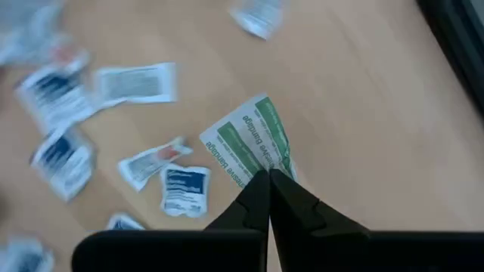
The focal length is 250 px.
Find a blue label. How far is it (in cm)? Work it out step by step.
Location: (184, 180)
Endpoints: (167, 179), (203, 183)
Apparent size = sqrt((203 - 167)^2 + (183 - 179)^2) = 36 px
Actual size ≈ 3.1 cm
Distance = focal length * actual size / apparent size = 250 * 3.1 / 36 = 21.5 cm
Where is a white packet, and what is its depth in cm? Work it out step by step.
Location: (138, 167)
Endpoints: (125, 179), (182, 137)
Apparent size = sqrt((182 - 125)^2 + (179 - 137)^2) = 71 px
Actual size ≈ 6.1 cm
Distance = focal length * actual size / apparent size = 250 * 6.1 / 71 = 21.5 cm
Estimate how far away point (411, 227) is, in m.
0.23
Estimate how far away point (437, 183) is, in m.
0.23
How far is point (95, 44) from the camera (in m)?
0.19
